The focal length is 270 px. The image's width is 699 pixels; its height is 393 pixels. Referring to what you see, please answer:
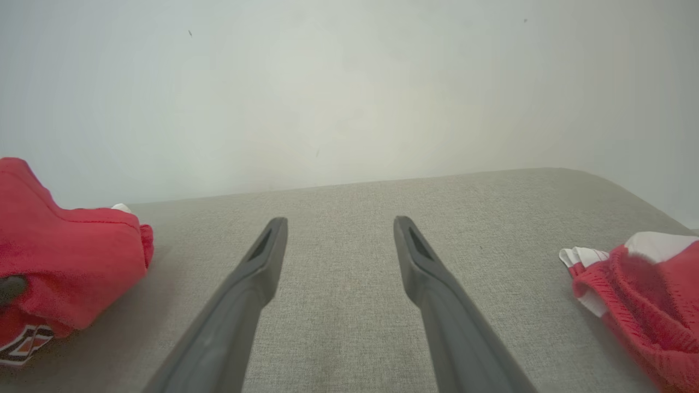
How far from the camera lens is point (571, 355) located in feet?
0.538

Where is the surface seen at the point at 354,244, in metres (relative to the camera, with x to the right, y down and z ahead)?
(0.006, 0.050, 0.274)

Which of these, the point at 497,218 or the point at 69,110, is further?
the point at 69,110

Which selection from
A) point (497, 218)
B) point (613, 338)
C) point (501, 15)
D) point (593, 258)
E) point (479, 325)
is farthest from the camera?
point (501, 15)

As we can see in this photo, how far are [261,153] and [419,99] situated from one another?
32.5 centimetres

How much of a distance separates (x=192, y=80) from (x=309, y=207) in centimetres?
35.2

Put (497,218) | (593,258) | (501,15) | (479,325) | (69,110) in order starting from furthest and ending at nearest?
1. (69,110)
2. (501,15)
3. (497,218)
4. (593,258)
5. (479,325)

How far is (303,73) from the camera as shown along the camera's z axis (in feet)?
1.548

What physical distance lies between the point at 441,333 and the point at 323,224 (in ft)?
0.835

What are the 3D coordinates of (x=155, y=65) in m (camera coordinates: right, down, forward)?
(-0.352, -0.236, 0.475)

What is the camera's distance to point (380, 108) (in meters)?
0.495

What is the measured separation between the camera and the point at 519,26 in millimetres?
417

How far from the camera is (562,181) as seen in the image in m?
0.360

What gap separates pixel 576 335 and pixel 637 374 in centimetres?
3.5

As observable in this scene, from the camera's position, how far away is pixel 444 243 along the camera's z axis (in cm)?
26.3

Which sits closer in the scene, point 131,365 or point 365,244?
point 131,365

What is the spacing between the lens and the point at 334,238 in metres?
0.285

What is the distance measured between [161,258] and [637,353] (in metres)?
0.400

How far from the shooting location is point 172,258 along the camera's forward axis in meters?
0.284

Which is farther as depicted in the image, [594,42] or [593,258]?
[594,42]

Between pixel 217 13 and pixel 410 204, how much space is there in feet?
1.439

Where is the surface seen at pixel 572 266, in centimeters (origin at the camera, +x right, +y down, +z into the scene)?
(19.0, 6.1, 22.2)

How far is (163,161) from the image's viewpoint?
1.868ft
